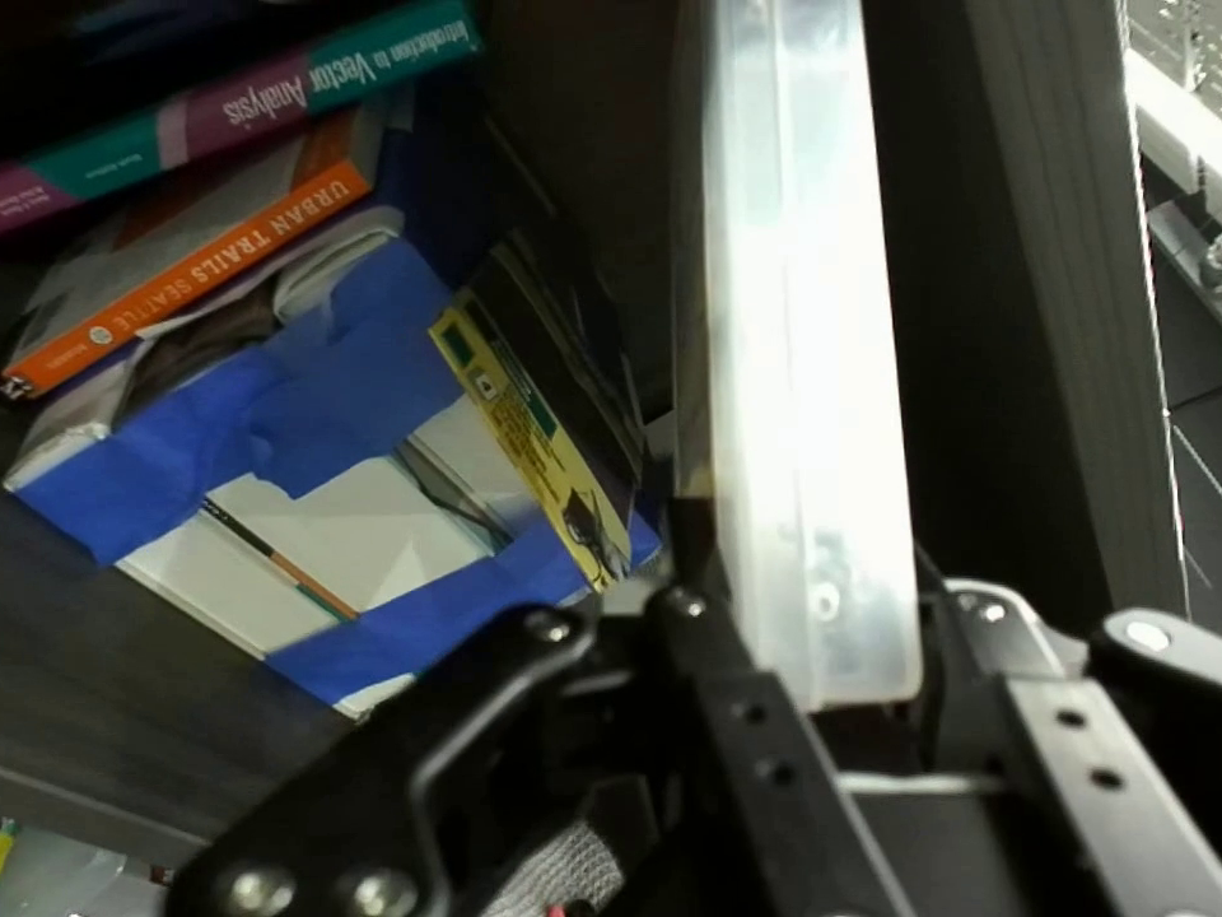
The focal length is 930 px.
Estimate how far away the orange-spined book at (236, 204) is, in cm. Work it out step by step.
Real size ≈ 17.3 cm
Edges: (17, 339), (383, 115)
Size in pixels = sqrt((383 - 17)^2 + (339 - 115)^2) = 429 px
Distance from the camera = focal length * real size / size in pixels = 930 * 17.3 / 429 = 37.5 cm
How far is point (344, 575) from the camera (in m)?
0.407
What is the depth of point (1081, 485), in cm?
28.5
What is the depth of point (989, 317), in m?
0.260
